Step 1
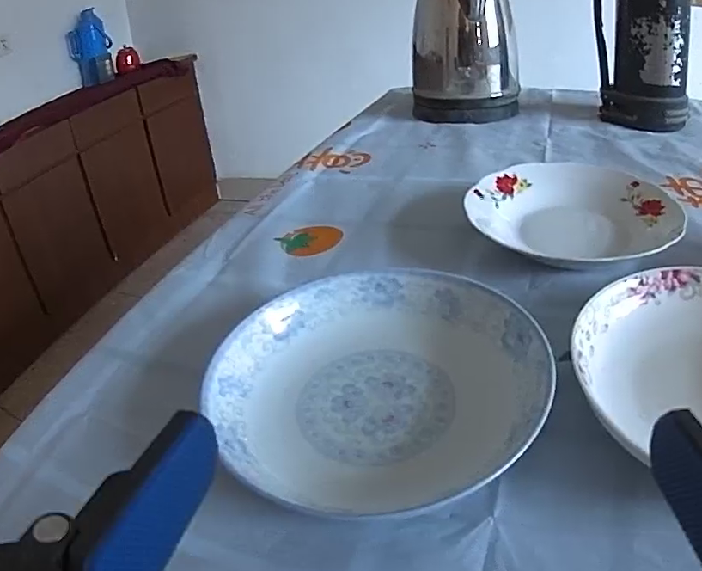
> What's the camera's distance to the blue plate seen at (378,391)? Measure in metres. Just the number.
0.281
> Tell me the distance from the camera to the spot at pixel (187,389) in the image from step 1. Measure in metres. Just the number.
0.308
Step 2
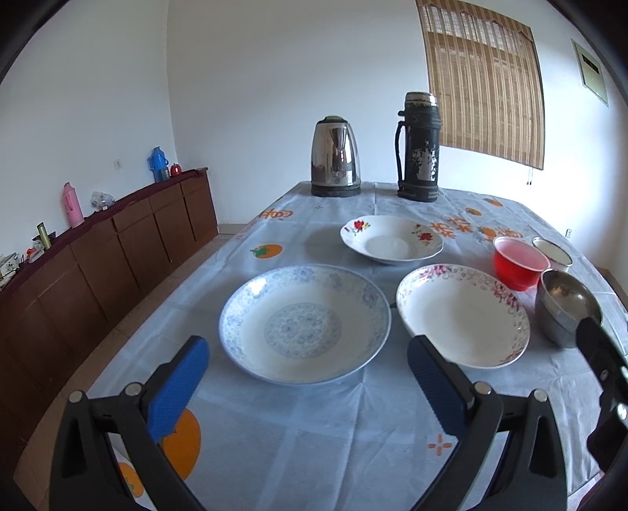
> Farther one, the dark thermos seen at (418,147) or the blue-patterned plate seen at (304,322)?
dark thermos
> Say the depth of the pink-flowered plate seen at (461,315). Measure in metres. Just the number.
0.250
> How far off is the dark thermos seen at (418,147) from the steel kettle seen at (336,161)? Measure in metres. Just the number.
0.248
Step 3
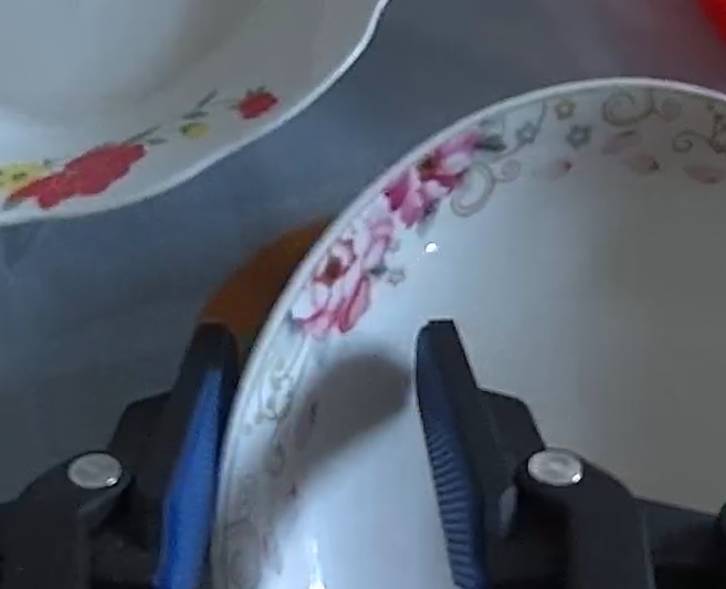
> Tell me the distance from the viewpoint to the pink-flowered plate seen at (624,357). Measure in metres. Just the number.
0.153
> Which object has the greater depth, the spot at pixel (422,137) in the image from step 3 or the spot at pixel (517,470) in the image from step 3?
spot at pixel (422,137) in the image from step 3
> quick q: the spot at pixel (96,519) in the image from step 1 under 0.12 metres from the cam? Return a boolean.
True
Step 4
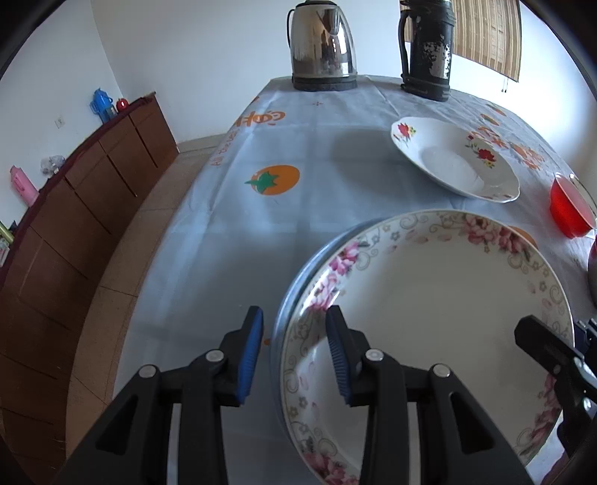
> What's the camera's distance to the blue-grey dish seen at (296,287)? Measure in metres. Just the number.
0.122
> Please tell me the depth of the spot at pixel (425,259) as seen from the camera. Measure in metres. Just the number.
0.137
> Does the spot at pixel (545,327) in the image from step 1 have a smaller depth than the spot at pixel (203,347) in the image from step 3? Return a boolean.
False
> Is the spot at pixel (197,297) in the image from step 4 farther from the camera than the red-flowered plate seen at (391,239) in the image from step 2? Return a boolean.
False
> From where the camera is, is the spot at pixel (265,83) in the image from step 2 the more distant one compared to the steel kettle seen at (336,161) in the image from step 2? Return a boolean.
True
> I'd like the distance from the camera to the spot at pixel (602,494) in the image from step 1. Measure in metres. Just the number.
0.206
